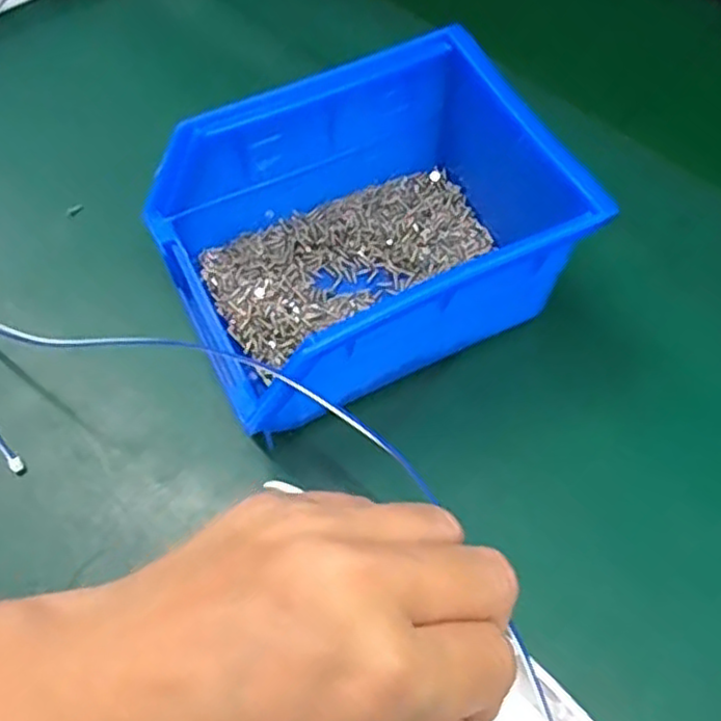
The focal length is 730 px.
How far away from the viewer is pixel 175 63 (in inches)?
16.04

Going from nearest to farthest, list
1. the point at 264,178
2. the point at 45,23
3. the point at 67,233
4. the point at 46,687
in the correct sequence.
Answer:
the point at 46,687, the point at 264,178, the point at 67,233, the point at 45,23

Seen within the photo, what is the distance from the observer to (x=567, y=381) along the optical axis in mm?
298

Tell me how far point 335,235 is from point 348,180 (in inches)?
1.00

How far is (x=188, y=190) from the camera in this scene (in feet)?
0.92

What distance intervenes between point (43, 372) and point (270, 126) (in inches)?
5.33

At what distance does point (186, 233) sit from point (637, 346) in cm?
19.1

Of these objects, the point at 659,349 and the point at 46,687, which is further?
the point at 659,349

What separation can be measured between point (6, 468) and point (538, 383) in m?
0.21

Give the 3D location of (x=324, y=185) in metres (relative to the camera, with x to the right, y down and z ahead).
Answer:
(-0.015, -0.075, 0.312)

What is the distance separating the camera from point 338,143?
0.979 ft

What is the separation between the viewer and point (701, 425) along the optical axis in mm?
289

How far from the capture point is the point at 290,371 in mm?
225

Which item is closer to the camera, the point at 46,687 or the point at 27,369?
the point at 46,687

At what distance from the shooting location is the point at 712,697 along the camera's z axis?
240mm

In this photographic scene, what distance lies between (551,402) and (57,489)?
195 millimetres

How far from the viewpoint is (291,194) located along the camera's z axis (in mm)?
307

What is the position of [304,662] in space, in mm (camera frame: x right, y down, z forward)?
(-11, 60, 144)

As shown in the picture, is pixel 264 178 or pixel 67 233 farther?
pixel 67 233

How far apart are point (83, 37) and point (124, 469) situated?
26.0cm

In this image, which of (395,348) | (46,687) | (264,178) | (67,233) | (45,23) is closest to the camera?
(46,687)

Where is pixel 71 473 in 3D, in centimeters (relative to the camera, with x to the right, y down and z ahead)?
(-11.1, 4.3, 28.0)

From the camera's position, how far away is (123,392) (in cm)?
29.6
